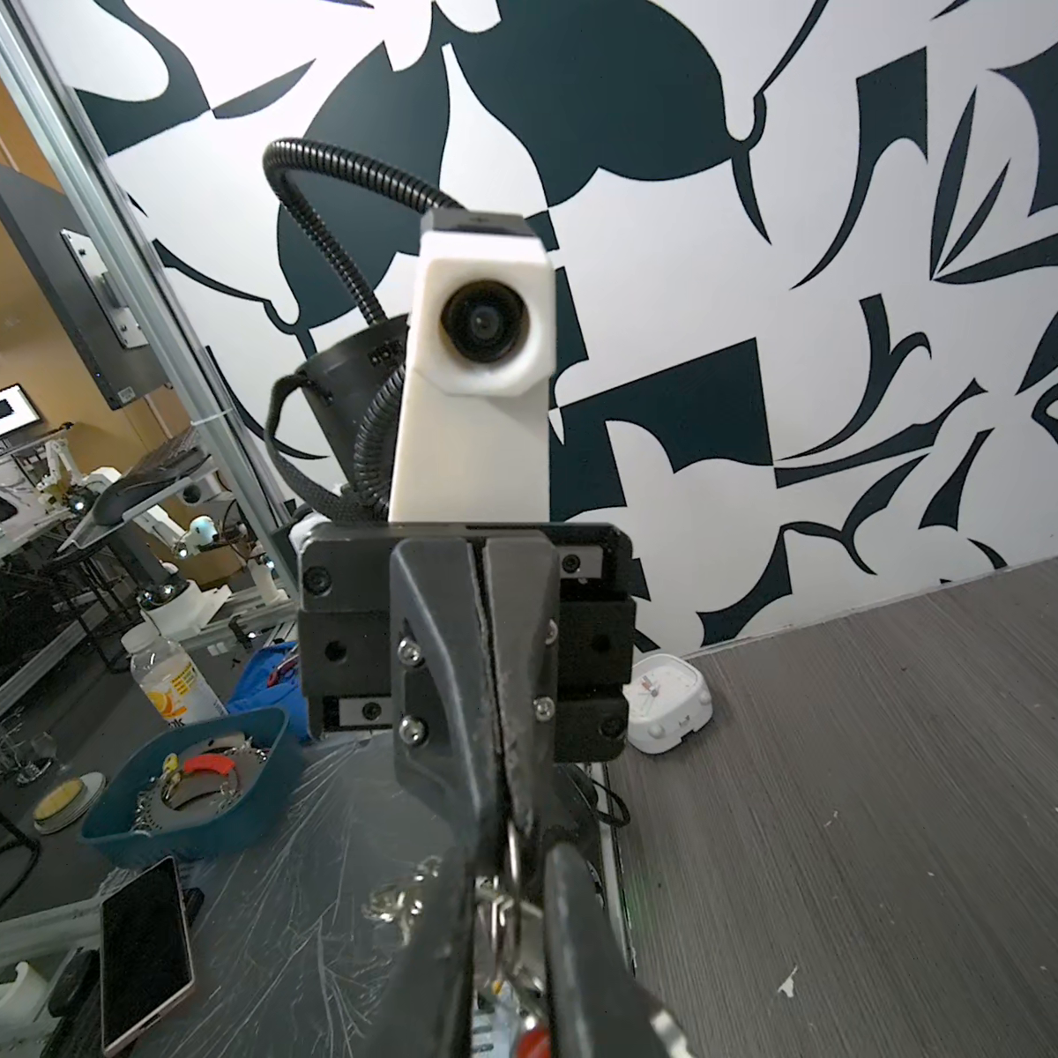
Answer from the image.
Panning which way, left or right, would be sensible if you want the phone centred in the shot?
Left.
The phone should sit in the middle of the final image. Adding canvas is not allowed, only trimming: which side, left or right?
Right.
